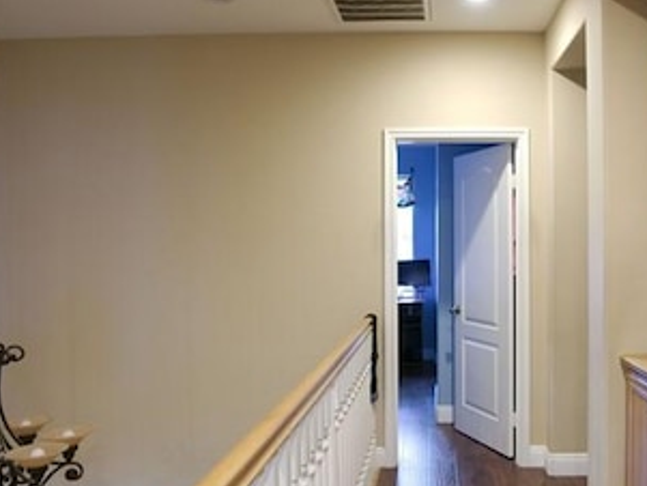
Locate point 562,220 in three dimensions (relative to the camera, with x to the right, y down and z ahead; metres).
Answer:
(1.50, -0.14, 3.34)

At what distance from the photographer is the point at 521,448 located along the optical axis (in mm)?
3525

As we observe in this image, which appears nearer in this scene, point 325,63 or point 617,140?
point 617,140

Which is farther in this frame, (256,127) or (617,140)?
(256,127)

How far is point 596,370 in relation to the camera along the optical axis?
7.90 feet

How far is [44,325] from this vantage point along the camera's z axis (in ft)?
13.6

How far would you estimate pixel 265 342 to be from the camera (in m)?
3.87

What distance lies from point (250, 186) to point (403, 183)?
382 cm

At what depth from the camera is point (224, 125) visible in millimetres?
3953

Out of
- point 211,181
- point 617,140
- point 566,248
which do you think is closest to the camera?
point 617,140

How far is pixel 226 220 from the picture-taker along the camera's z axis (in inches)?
155

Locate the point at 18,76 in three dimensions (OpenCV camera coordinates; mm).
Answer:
(-1976, -1114, 4212)

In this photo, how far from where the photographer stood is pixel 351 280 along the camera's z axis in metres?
3.76

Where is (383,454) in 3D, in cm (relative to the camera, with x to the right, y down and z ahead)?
(42, 138, 367)

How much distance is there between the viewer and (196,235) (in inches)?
157

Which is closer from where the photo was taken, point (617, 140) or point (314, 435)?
point (314, 435)

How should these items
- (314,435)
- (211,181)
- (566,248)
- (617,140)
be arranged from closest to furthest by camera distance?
(314,435)
(617,140)
(566,248)
(211,181)

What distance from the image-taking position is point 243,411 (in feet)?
12.7

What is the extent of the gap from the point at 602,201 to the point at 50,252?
3.53 m

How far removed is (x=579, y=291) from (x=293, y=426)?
254cm

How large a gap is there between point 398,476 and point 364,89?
250 centimetres

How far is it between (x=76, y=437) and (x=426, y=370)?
4.54 metres

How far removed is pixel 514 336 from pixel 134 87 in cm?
304
